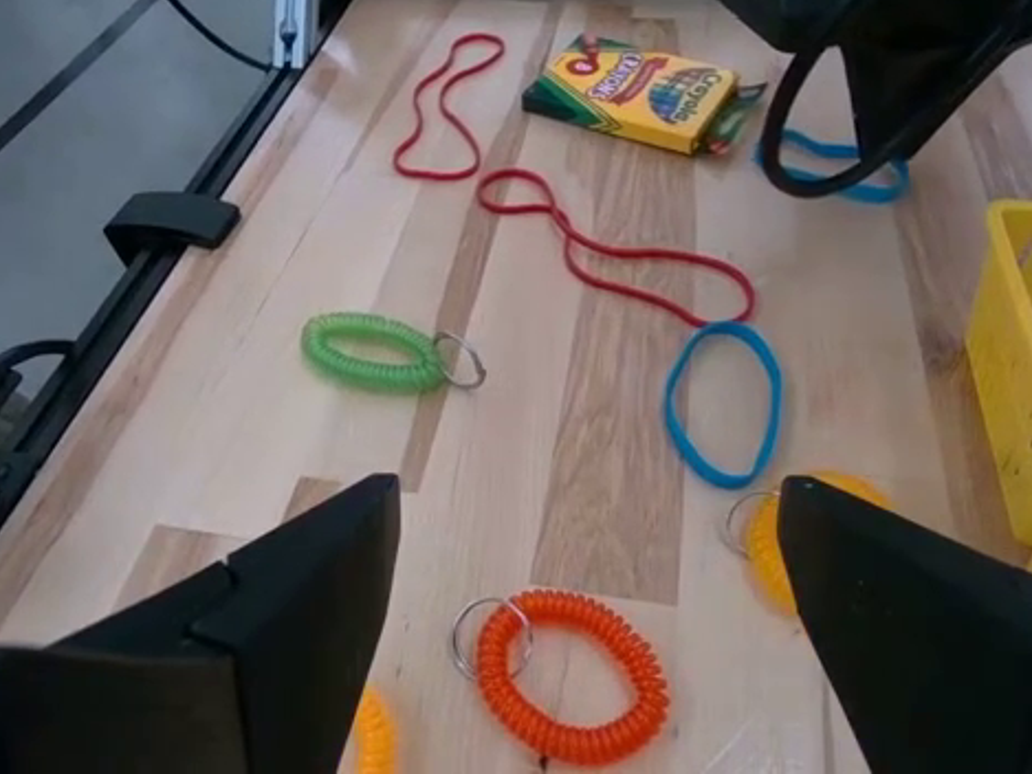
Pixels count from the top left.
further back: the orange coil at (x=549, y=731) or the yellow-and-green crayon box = The yellow-and-green crayon box
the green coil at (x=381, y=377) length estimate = 5.8 cm
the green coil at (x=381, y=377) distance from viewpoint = 27.4 cm
